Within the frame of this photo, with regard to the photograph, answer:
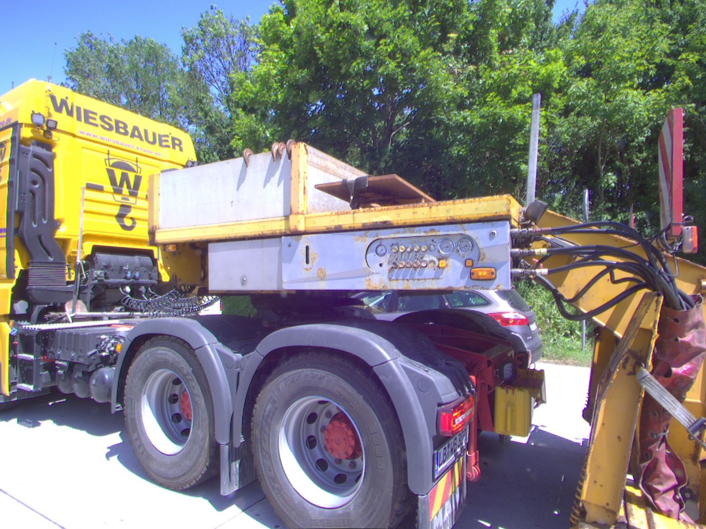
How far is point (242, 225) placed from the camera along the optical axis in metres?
2.61

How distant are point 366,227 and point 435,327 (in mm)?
1686

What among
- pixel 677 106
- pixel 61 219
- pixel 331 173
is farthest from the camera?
pixel 61 219

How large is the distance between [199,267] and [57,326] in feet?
7.24

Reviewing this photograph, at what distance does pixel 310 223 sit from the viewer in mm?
2336

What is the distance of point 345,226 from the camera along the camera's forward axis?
7.66 ft

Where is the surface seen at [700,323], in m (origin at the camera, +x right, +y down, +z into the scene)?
(1.38, 0.23, 1.75)

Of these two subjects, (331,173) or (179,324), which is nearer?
(331,173)

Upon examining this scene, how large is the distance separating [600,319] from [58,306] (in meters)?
5.48

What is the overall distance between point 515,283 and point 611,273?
1.61 ft

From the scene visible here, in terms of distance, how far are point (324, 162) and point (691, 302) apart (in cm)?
189

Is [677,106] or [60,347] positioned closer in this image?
[677,106]

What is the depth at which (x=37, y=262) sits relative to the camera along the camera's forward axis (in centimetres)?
458

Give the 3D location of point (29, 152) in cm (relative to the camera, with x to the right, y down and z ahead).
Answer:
(-343, -114, 453)

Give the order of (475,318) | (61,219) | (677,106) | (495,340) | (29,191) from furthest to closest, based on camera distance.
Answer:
(61,219), (29,191), (475,318), (495,340), (677,106)

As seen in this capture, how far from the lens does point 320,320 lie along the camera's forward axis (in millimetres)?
3807

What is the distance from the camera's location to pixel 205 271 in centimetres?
348

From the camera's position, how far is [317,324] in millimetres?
3506

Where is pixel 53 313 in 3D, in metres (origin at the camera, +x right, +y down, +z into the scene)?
(-3.78, 0.59, 5.37)

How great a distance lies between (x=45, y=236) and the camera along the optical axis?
4.62 metres

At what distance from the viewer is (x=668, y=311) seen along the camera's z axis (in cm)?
165

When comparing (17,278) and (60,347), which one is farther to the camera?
(17,278)

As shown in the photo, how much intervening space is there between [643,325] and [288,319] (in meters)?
2.34
